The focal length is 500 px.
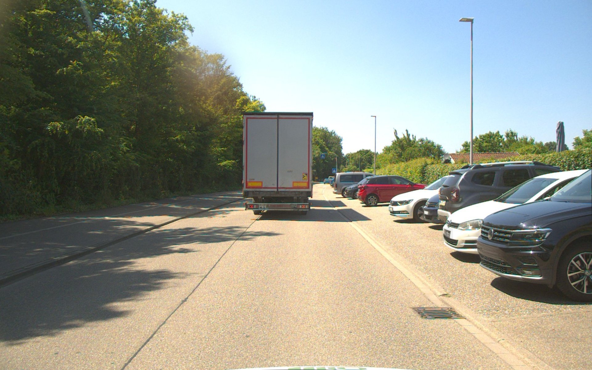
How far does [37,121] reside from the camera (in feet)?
65.5

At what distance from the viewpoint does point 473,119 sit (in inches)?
922

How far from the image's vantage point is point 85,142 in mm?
20460

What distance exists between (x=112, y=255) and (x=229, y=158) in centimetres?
5323

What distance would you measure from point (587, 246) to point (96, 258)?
858 cm

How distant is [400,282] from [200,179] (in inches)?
1626

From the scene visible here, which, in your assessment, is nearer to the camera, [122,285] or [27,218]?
[122,285]

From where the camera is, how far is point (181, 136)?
118ft

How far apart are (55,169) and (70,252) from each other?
48.7 feet

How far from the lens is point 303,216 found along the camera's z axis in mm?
18330

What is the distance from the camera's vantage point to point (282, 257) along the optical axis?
368 inches

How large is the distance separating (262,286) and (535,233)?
11.7 feet

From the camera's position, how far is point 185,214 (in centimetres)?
2080

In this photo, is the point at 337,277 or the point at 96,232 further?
the point at 96,232

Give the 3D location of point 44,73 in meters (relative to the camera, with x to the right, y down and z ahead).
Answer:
(-11.12, -4.47, 21.58)

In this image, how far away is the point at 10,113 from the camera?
18689mm

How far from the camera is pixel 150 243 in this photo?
39.2 feet

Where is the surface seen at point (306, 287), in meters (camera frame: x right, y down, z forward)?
(0.07, 1.39, 6.90)

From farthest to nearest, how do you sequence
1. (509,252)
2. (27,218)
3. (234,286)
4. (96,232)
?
(27,218), (96,232), (234,286), (509,252)

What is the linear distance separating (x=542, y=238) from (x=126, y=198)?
82.3 feet

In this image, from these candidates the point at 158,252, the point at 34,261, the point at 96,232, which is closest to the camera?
the point at 34,261

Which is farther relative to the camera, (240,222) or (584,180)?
(240,222)

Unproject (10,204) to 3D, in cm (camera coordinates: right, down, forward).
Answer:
(-965, 72, 1652)
